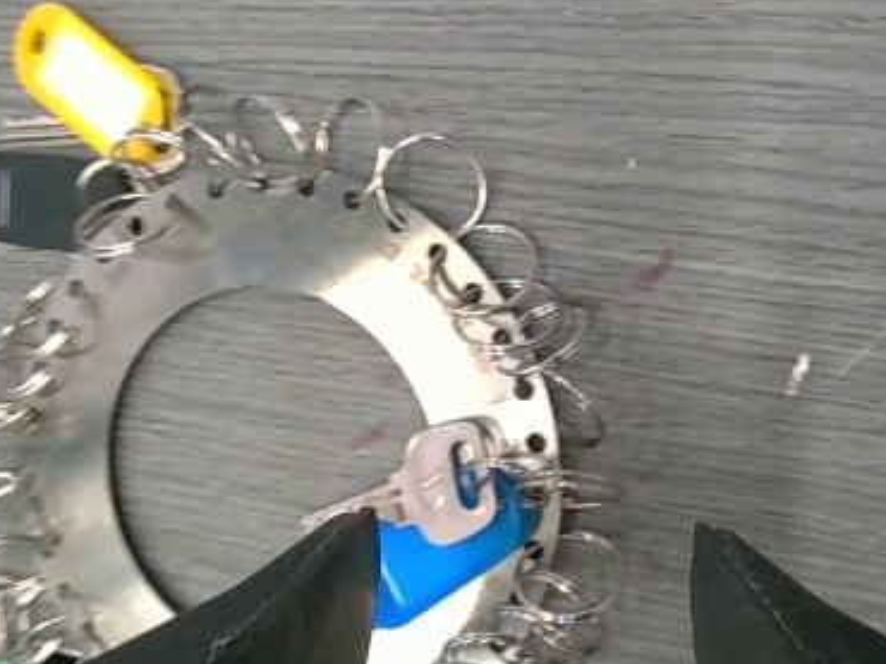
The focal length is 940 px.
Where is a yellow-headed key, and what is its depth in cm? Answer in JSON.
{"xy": [73, 68], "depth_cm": 21.5}
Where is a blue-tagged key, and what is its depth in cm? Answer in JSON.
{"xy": [425, 571], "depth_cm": 19.8}
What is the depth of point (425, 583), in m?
0.20
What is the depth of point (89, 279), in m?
0.22
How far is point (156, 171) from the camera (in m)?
0.21
